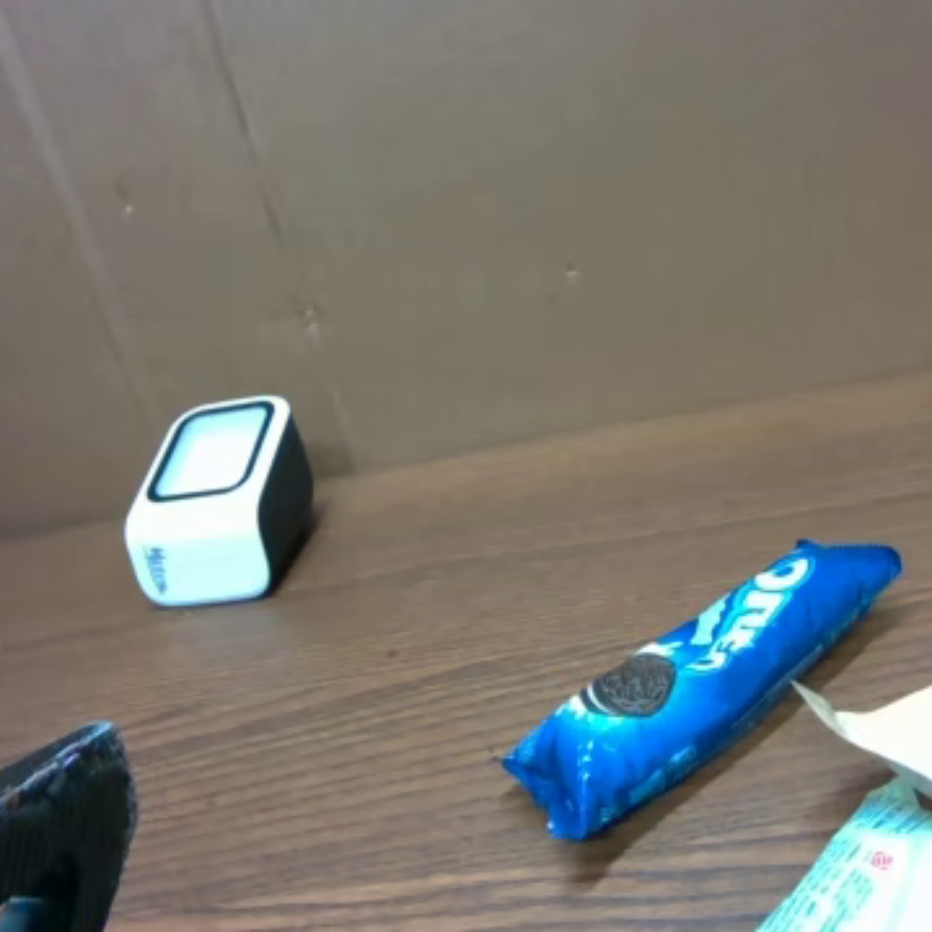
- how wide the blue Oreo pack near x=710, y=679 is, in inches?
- 2.0 in.
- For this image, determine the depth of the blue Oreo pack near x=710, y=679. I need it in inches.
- 12.6 in.
